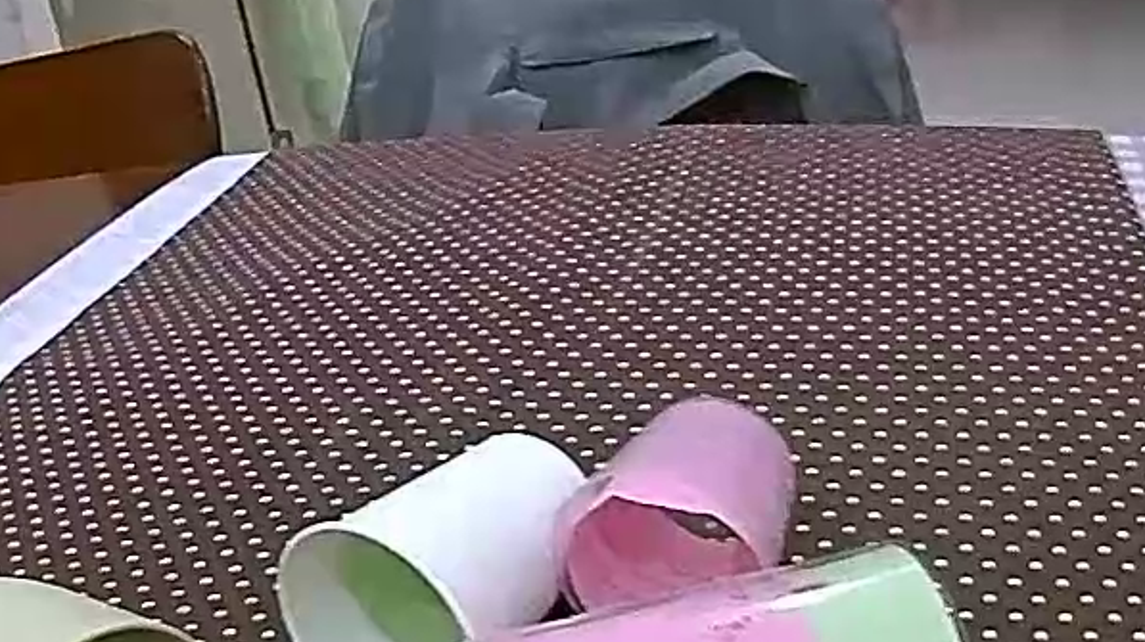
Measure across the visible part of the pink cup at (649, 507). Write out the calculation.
Physical size: about 7.6 cm
Endpoints: (558, 535), (793, 464)
Size in the image = sqrt((793 - 558)^2 + (535 - 464)^2) = 245 px
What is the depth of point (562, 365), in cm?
52.7
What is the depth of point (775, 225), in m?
0.61
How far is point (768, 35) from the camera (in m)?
0.94
